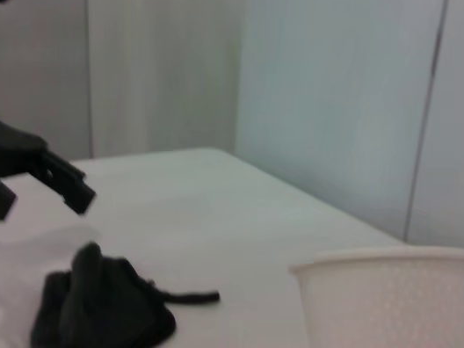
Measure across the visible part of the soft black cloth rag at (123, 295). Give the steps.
Real size ≈ 13.3 cm
Edge pixels: (42, 295), (219, 295)
Size in the image = 219 - 42 = 177 px
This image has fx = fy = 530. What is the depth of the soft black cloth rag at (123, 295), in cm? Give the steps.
Distance = focal length * real size / size in the image = 530 * 13.3 / 177 = 39.8 cm
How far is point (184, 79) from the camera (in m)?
1.342
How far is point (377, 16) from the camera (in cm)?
62.5
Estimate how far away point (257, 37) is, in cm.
82.8
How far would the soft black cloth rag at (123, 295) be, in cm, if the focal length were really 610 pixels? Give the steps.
Distance = focal length * real size / size in the image = 610 * 13.3 / 177 = 45.8 cm
